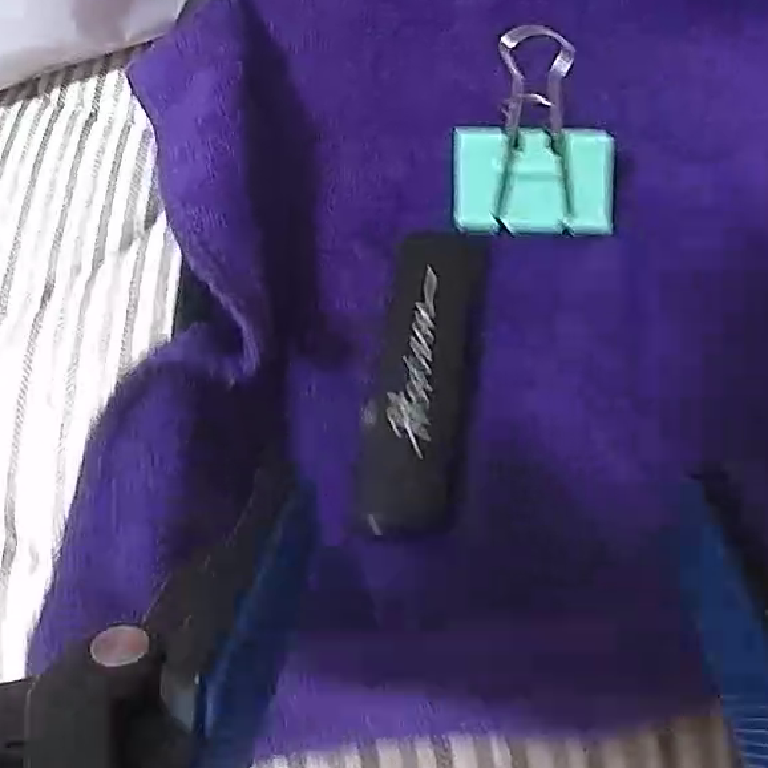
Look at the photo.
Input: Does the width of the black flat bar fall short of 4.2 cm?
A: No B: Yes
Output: B
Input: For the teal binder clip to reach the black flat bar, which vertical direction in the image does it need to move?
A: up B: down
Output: B
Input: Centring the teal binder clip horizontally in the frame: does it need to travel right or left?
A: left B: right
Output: A
